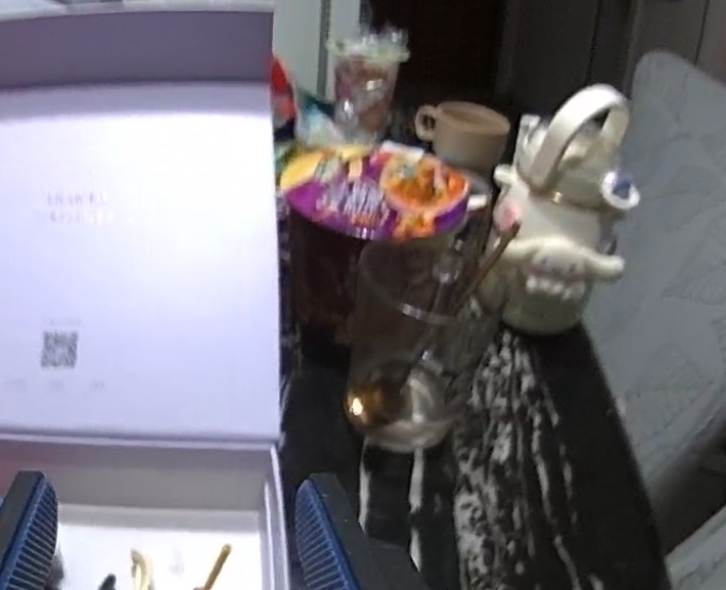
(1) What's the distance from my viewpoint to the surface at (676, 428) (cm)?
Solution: 58.5 cm.
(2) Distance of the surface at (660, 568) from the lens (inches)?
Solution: 13.4 in.
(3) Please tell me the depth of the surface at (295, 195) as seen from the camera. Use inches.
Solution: 16.3 in.
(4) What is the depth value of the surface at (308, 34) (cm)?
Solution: 87.9 cm.
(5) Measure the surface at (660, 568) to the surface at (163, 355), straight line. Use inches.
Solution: 12.9 in.
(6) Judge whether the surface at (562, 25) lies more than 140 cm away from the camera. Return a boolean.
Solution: True
